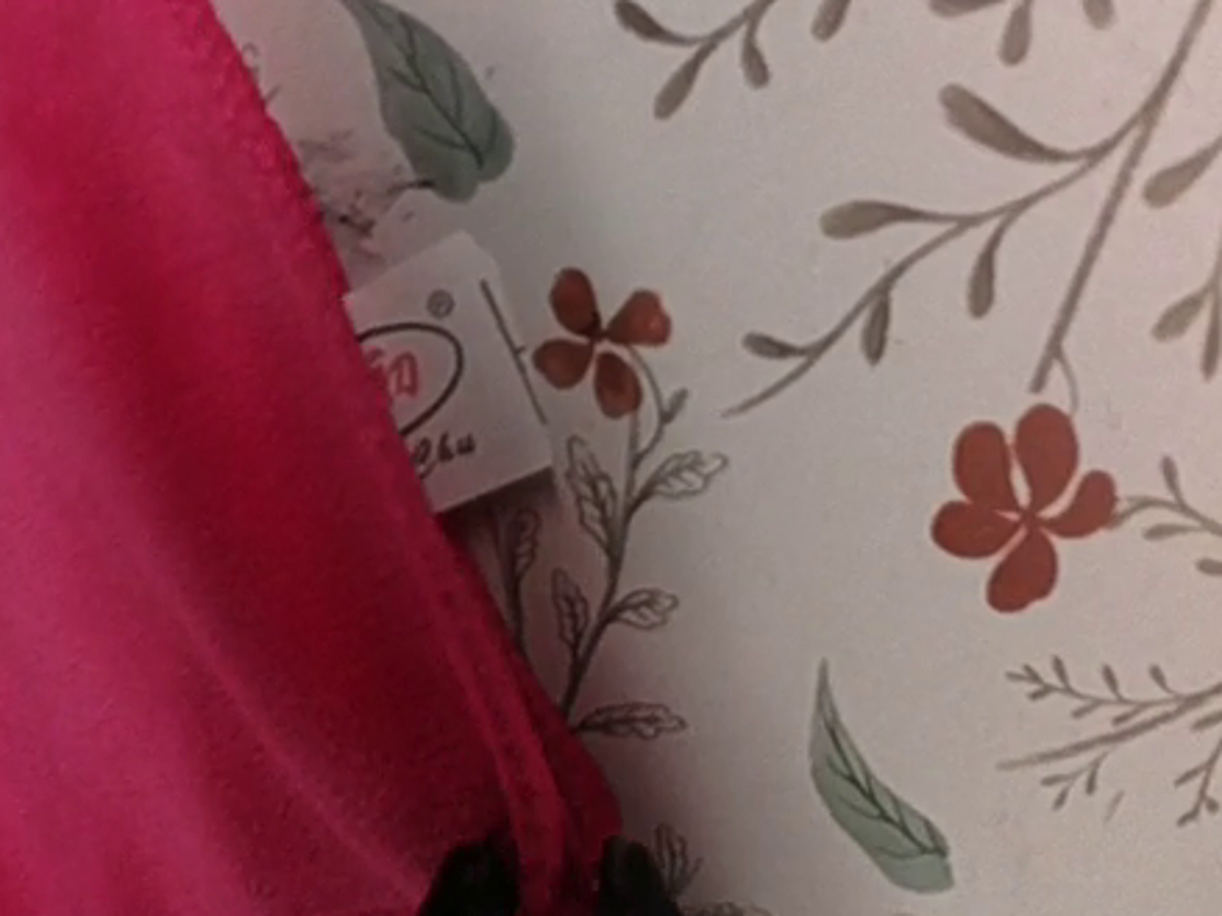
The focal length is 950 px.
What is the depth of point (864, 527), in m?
0.091
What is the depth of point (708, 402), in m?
0.095
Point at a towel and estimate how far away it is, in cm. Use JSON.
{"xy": [160, 689], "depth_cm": 11.1}
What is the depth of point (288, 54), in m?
0.106
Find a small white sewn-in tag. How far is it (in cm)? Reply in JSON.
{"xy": [432, 327], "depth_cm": 9.4}
